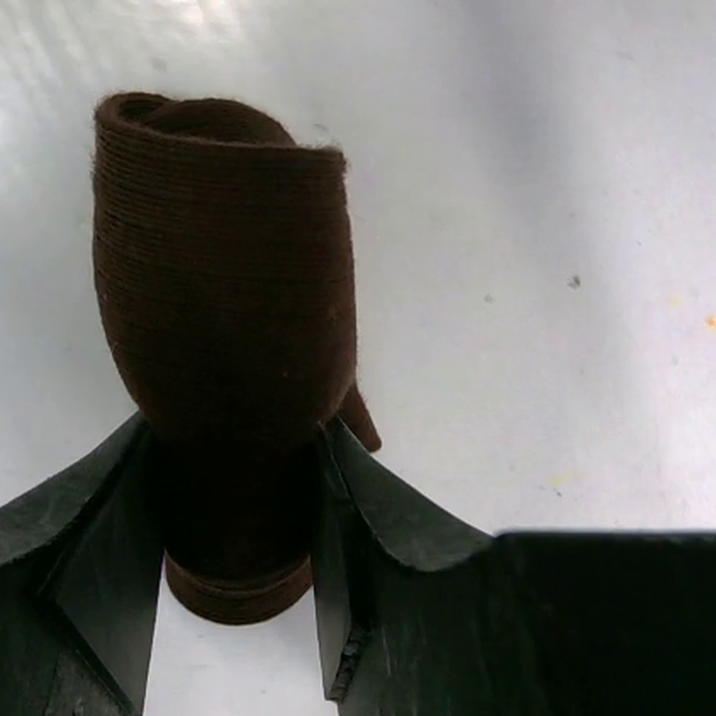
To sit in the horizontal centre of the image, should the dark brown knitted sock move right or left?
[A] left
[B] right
[B]
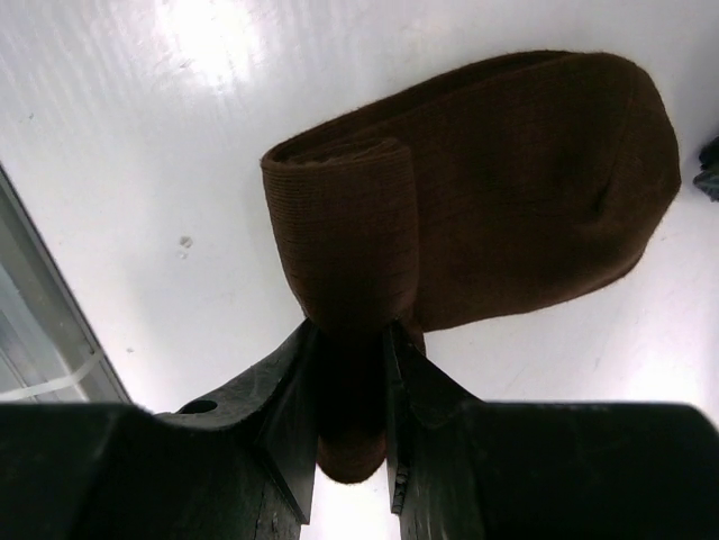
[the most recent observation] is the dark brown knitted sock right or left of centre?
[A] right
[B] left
[A]
